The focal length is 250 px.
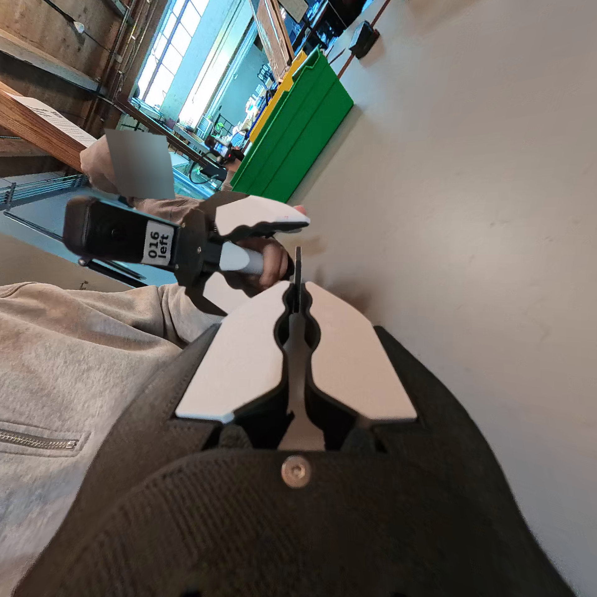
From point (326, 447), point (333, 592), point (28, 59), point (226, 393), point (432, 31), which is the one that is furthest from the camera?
point (28, 59)

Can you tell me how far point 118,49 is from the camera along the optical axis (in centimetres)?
439.3

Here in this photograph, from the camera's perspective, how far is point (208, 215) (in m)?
0.223

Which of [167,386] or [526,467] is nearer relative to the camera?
[167,386]

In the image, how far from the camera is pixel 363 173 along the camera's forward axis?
0.999 feet

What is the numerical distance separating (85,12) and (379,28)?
5824 mm

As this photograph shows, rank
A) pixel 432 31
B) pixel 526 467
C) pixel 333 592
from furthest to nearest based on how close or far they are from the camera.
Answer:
pixel 432 31, pixel 526 467, pixel 333 592

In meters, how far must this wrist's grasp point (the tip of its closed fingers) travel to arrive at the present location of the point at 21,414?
0.277

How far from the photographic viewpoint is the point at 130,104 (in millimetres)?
4842

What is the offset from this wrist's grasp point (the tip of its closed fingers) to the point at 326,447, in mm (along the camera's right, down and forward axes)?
(19, 106, 21)

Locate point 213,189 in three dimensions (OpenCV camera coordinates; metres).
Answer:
(-1.642, -2.097, 4.819)

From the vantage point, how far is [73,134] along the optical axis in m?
1.508

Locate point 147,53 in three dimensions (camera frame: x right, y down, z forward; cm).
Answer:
(-275.1, -445.4, 455.6)

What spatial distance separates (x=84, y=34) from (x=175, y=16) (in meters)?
1.816

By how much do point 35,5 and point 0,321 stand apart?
17.434 feet

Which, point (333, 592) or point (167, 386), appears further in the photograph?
point (167, 386)

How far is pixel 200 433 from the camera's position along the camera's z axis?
0.199 feet

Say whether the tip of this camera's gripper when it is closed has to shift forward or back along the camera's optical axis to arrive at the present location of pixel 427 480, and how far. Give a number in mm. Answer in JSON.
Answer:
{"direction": "back", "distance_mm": 96}

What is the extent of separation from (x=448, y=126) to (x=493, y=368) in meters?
0.213

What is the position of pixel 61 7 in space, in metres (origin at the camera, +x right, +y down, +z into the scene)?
(-3.141, -3.853, 3.318)

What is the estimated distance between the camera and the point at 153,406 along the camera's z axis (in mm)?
66

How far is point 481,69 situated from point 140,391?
0.463 m

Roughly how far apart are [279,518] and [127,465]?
3.5 cm

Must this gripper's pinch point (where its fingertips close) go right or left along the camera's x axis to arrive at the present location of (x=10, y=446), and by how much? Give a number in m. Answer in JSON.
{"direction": "left", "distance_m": 0.231}

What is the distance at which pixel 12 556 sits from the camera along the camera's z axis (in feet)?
0.541

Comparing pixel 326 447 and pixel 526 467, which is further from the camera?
pixel 326 447

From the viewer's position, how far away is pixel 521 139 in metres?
0.156
